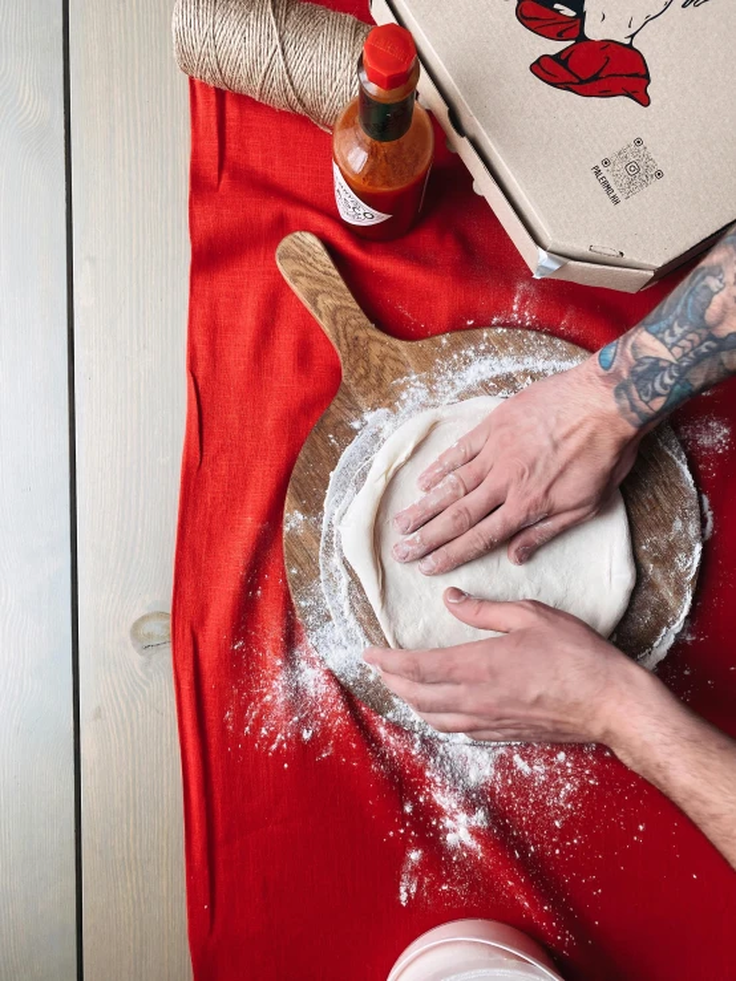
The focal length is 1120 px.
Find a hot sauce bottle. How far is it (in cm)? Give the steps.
Position in the image: (383, 141)
Endpoints: (375, 236), (391, 24)
Size in the image = sqrt((391 - 375)^2 + (236 - 24)^2) = 213 px
Real size: about 12.8 cm
Depth = focal length * real size / size in the image = 1120 * 12.8 / 213 = 67.3 cm
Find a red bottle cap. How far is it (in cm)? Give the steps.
Position in the image: (388, 56)
Endpoints: (387, 88), (391, 24)
Size in the image = sqrt((391 - 387)^2 + (88 - 24)^2) = 64 px
Real size: about 3.4 cm
Depth = focal length * real size / size in the image = 1120 * 3.4 / 64 = 59.5 cm
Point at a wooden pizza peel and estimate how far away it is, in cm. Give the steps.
Position in the image: (384, 388)
Endpoints: (276, 260), (691, 583)
Size in the image = sqrt((691 - 276)^2 + (583 - 260)^2) = 526 px
Real size: about 33.9 cm
Depth = focal length * real size / size in the image = 1120 * 33.9 / 526 = 72.2 cm
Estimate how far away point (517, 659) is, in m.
0.66
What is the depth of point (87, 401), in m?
0.76
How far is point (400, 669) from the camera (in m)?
0.67
